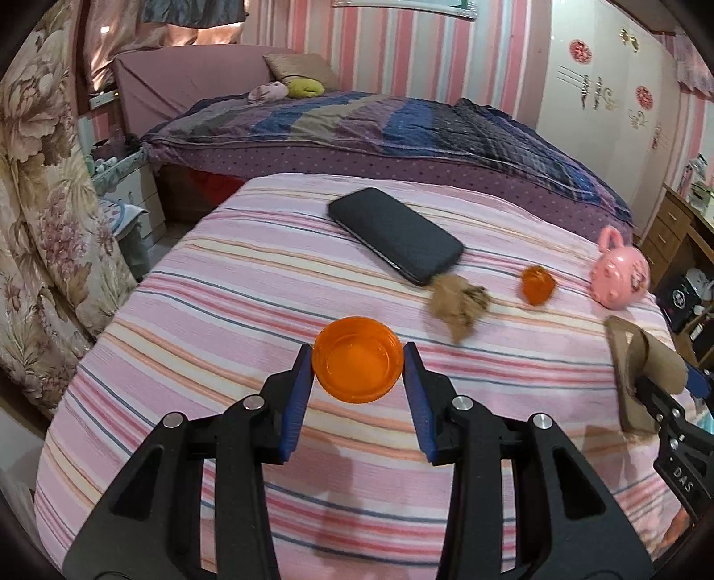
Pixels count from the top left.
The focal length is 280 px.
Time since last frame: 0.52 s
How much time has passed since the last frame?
It has been 0.52 s since the last frame.
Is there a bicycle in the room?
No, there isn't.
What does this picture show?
A black gripper holds a round orange object over a cloth-covered table with several items on it, in a bedroom with a bed and a white wardrobe behind.
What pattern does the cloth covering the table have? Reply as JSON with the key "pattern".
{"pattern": "striped"}
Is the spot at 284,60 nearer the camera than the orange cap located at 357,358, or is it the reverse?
orange cap located at 357,358
